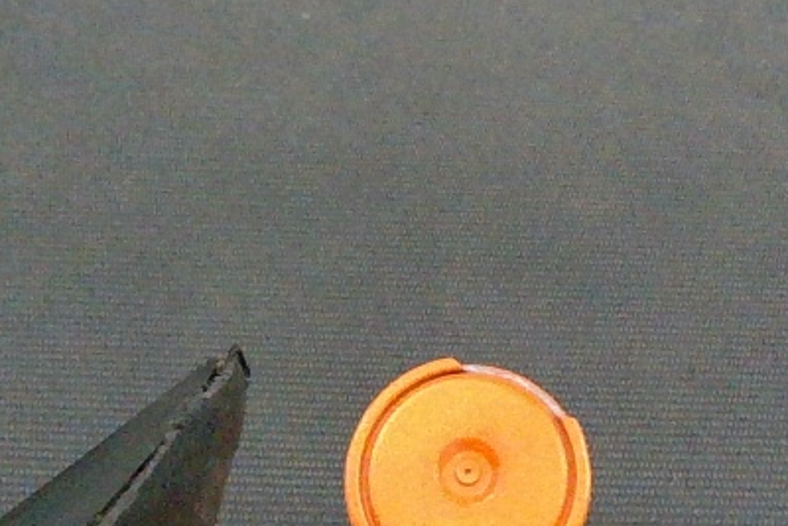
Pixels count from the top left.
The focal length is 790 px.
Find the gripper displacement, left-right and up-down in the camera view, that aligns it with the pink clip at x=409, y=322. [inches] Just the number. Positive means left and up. Not in view
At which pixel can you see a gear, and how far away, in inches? Can't see any gear
